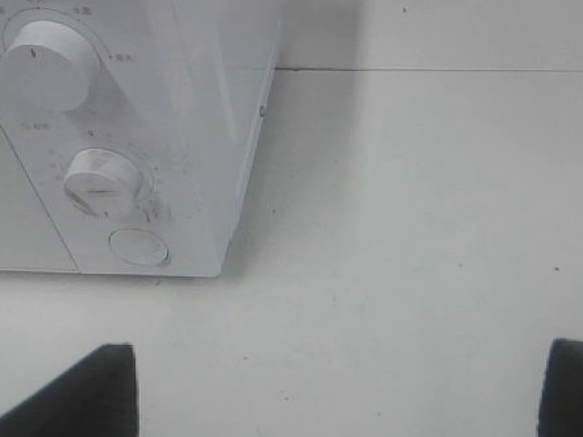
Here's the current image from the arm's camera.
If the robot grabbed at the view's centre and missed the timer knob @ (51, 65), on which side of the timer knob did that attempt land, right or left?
right
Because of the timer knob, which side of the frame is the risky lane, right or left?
left
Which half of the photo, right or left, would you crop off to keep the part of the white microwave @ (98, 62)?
right
